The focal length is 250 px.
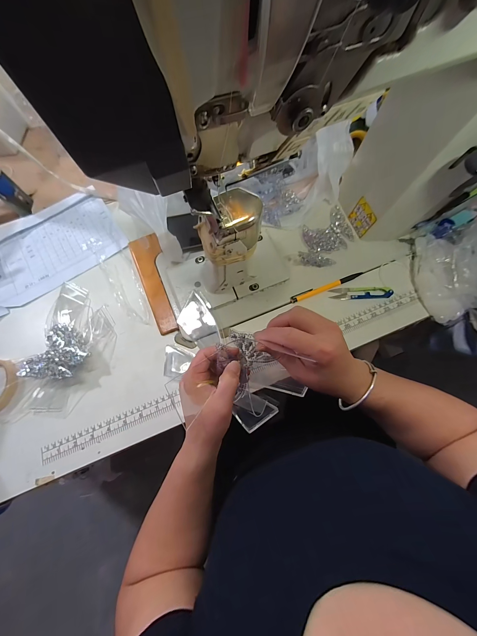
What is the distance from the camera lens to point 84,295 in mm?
457

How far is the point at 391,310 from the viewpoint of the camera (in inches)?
16.62

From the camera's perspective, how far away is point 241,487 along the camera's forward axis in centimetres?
28.9

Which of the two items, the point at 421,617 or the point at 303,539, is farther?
the point at 303,539

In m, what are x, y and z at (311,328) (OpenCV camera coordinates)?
(0.074, 0.011, 0.248)

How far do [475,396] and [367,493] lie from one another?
1.618 m

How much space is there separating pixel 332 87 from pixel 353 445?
1.057 ft

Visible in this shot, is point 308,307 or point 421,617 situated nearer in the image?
point 421,617

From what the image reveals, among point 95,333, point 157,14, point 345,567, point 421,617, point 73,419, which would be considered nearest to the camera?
point 157,14

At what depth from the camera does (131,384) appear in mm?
397

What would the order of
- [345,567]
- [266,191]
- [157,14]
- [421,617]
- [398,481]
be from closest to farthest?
1. [157,14]
2. [421,617]
3. [345,567]
4. [398,481]
5. [266,191]

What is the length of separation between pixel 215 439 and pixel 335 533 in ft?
0.426

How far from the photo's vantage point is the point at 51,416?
0.385m

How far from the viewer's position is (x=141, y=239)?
444 mm

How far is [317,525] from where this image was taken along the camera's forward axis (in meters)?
0.216

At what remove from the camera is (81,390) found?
397 mm

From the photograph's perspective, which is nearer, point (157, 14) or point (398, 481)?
point (157, 14)

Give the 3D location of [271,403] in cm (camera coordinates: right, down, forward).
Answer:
(5.0, 13.0, 37.7)

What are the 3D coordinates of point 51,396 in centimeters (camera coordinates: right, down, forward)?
(-29.9, 12.6, 39.5)

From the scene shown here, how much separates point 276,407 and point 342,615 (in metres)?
0.212

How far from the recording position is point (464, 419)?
0.943 feet

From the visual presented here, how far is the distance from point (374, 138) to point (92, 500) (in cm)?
141.6

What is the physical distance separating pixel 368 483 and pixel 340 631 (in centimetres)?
10.7
